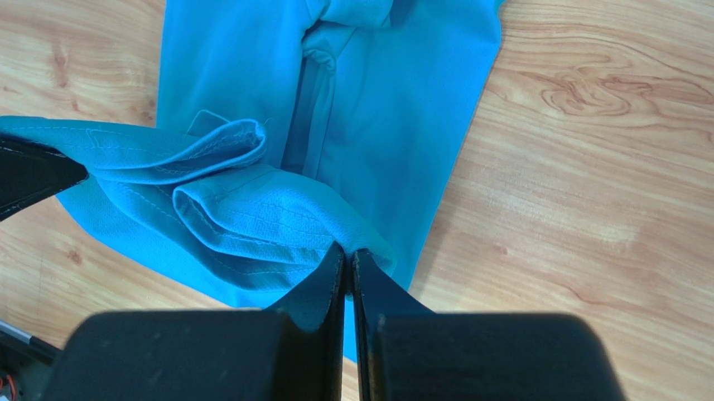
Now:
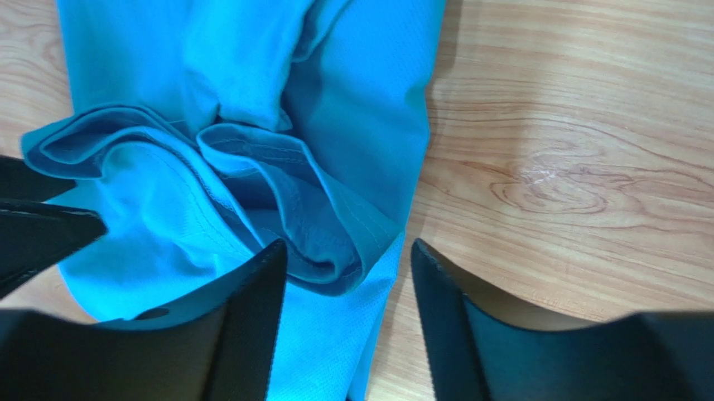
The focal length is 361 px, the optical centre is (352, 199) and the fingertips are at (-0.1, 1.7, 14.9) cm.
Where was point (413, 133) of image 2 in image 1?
[487, 38]
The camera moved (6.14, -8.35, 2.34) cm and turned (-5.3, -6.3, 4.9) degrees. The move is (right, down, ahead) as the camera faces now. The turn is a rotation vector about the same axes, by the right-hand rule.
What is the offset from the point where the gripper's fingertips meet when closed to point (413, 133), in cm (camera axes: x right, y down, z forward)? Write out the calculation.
Match in image 1: (487, 38)
Lens distortion: small
Corrected for the turn = (487, 38) rotated by (5.3, 6.3, -4.9) degrees = (525, -27)
Shift in y = -27 − 133 = -160 px
Pixels from centre = -27 − 199 = -226 px
Depth = (focal length × move down − pixels from centre × move ahead) / shift = (361 × (-8.35) − (-226) × 2.34) / (-160) = (-3014.35 − (-528.84)) / (-160) = -2485.51 / (-160) = 15.5 cm
Right of the camera = (x − centre x) × depth / focal length = (413 − 352) × 15.5 / 361 = 2.6 cm
Down from the camera = (y − centre y) × depth / focal length = (133 − 199) × 15.5 / 361 = -2.8 cm
Offset = (right, down, depth) − fingertips = (2.6, -2.8, 15.5) − (-0.1, 1.7, 14.9) = (2.7, -4.5, 0.6) cm
Between the fingers? no
